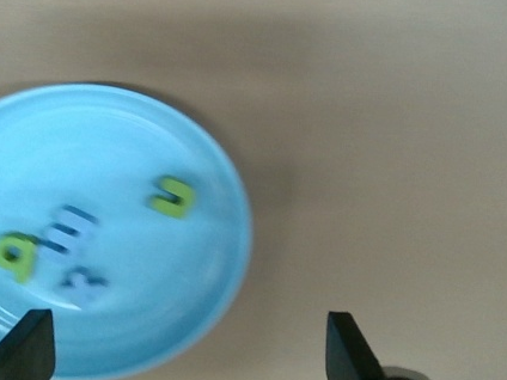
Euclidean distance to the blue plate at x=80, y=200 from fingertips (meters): 0.154
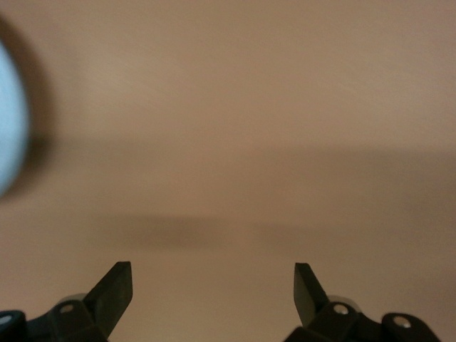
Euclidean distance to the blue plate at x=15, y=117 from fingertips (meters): 0.217
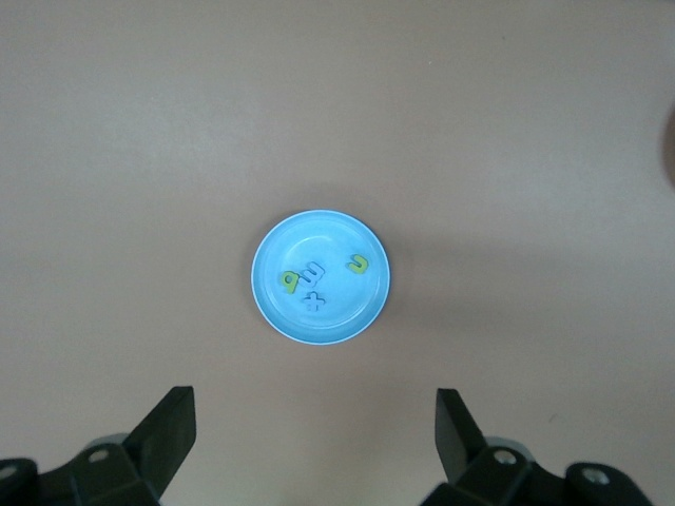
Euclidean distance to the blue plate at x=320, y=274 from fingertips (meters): 0.449
